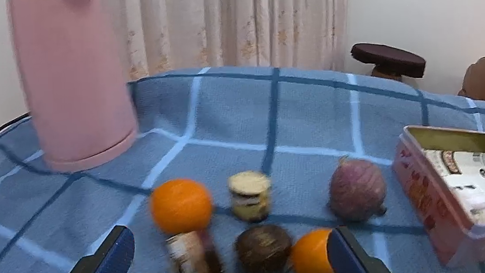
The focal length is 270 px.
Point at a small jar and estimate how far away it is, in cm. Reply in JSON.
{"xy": [249, 188], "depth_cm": 20.4}
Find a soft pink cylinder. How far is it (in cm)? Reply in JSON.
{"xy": [72, 77], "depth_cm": 23.9}
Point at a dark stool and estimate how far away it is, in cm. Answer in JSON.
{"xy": [393, 62], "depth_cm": 161.2}
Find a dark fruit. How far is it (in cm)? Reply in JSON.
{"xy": [264, 248], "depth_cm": 16.2}
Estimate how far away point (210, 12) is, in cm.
113.4
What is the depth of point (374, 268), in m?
0.076
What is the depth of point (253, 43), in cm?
130.8
